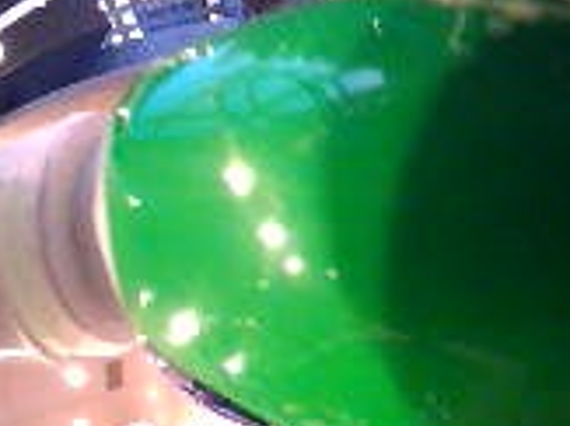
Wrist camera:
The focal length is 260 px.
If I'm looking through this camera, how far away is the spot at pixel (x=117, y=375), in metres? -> 3.79m
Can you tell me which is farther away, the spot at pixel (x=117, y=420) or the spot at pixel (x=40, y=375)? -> the spot at pixel (x=117, y=420)
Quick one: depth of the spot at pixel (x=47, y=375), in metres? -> 2.38m
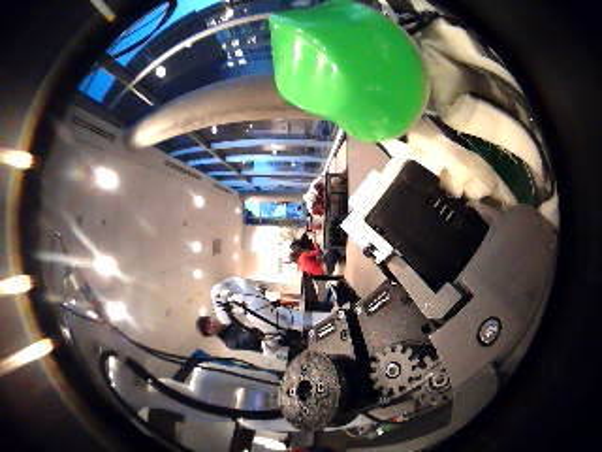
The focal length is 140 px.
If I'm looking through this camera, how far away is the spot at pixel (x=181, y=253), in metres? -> 3.14m
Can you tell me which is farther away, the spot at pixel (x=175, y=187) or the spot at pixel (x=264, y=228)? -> the spot at pixel (x=264, y=228)
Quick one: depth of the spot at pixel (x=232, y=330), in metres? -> 1.00m
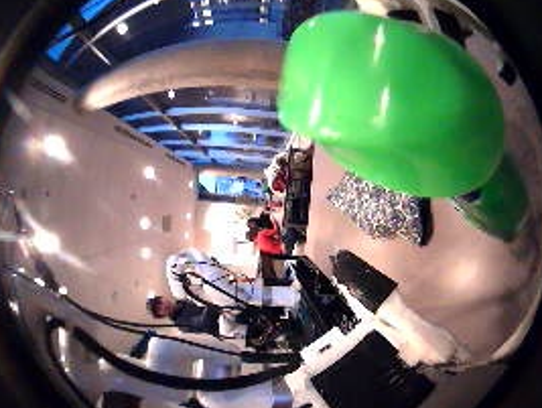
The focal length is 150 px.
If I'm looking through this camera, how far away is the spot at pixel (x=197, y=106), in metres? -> 2.83m
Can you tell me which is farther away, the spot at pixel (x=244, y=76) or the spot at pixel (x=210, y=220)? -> the spot at pixel (x=210, y=220)
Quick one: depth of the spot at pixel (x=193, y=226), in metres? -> 6.22m
